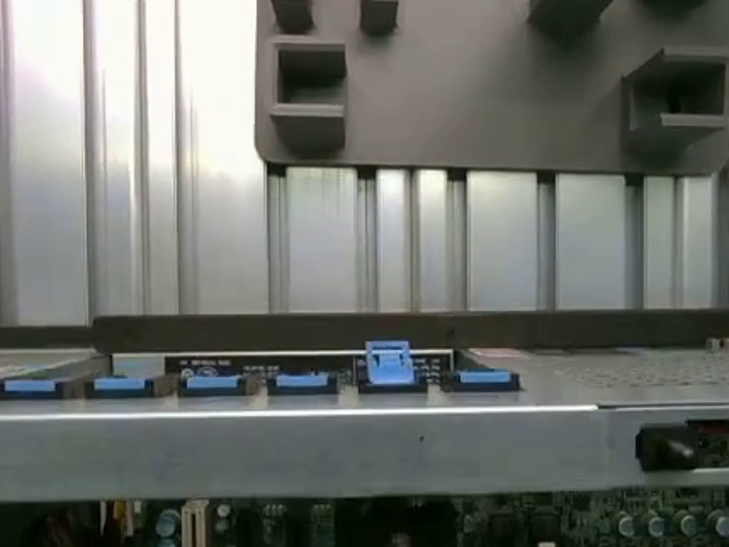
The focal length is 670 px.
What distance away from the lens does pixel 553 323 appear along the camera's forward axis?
0.919ft

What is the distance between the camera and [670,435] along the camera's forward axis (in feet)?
0.415

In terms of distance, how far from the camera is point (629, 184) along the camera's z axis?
0.987 feet

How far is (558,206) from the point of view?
29.8 centimetres

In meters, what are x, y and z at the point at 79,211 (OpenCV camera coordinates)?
(-0.125, -0.027, 0.295)

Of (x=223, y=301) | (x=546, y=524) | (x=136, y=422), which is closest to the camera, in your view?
(x=136, y=422)

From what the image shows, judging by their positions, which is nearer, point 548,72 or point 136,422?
point 136,422

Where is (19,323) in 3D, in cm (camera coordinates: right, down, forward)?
(-15.1, 2.2, 29.2)

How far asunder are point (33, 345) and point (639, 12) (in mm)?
302

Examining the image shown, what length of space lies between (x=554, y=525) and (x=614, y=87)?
19.1cm

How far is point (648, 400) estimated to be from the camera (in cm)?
13.2

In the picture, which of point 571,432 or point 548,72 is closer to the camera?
point 571,432

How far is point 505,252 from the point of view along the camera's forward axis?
0.975 feet

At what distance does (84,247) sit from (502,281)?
18.4 centimetres

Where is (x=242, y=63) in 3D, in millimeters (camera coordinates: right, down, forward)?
(-53, -91, 300)

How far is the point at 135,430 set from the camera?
0.125 meters

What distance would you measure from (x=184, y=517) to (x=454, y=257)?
0.157 metres

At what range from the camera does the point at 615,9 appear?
0.300 meters

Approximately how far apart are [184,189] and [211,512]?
0.138 meters

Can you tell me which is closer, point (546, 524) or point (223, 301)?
point (546, 524)

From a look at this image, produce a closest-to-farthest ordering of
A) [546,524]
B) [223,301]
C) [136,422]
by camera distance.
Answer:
[136,422] → [546,524] → [223,301]

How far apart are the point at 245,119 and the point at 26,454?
0.201 metres

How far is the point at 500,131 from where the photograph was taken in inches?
11.68
